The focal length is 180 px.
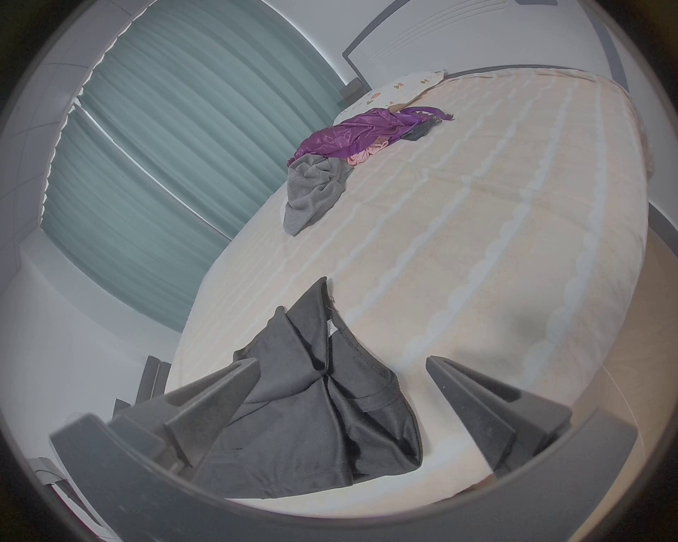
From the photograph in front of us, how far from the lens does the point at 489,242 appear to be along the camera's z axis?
0.468 feet

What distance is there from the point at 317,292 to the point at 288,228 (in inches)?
10.17

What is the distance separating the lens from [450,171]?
0.223 meters

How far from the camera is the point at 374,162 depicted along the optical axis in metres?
0.405

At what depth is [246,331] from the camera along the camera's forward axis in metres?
0.341

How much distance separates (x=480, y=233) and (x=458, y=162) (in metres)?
0.151

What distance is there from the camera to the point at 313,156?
41.0cm

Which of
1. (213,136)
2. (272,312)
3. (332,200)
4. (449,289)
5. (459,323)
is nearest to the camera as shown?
(459,323)

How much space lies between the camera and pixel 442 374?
0.073 m

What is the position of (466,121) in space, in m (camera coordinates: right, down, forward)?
(0.269, -0.315, 0.267)

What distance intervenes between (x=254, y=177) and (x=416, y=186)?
155.4cm

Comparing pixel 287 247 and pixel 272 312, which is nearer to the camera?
pixel 272 312

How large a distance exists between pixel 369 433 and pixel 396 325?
9.6 centimetres

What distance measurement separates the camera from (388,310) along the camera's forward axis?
0.591ft

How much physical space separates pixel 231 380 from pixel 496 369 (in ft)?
0.520

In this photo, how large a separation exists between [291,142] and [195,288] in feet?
5.859

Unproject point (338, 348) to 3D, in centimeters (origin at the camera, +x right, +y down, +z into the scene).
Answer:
(-0.1, 8.2, 18.5)

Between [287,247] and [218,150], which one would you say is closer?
[287,247]

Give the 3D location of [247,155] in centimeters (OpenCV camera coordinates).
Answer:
(-75.5, -95.7, 125.5)

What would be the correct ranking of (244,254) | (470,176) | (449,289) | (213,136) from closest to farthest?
1. (449,289)
2. (470,176)
3. (244,254)
4. (213,136)

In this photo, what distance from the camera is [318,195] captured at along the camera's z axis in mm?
375

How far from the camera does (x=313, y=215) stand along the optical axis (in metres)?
0.396

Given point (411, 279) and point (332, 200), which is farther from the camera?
point (332, 200)
